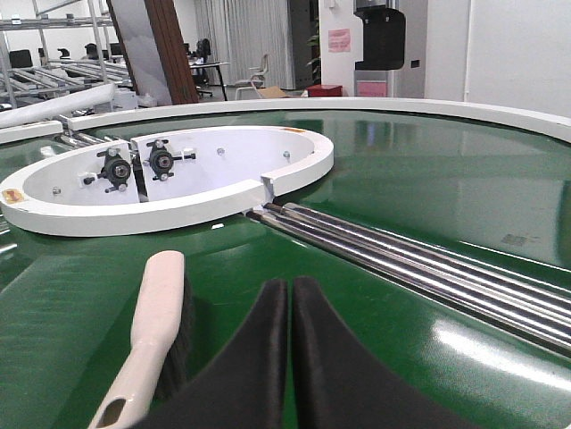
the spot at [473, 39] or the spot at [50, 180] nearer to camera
The spot at [50, 180], by the look of it.
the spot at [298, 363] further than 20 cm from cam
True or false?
False
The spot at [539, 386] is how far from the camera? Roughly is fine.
Roughly 33 cm.
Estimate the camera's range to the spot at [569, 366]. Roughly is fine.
Close to 34 cm.
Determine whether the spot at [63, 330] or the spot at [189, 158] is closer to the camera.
I'd say the spot at [63, 330].
